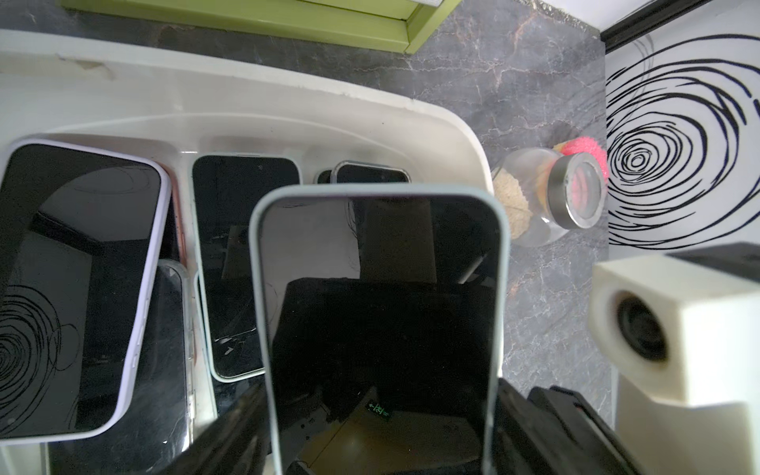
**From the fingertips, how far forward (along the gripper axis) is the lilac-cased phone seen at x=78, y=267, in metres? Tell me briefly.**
About 0.066m, forward only.

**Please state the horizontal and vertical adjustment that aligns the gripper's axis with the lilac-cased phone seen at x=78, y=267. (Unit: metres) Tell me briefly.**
Approximately 0.171m left and 0.007m up.

